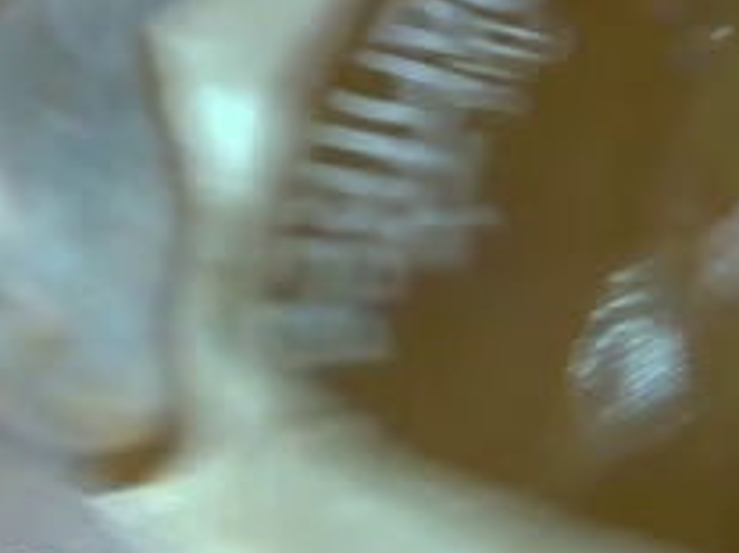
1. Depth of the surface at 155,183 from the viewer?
Roughly 0.262 m.
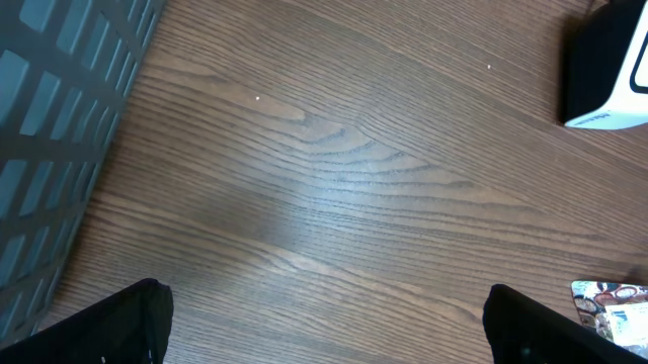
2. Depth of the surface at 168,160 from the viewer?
Roughly 0.270 m.
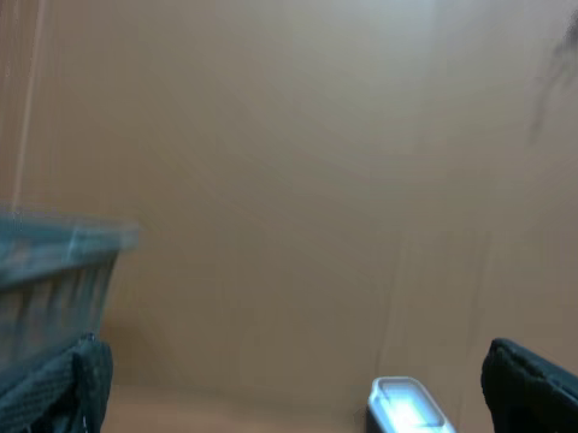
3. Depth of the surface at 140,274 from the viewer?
Roughly 0.649 m.
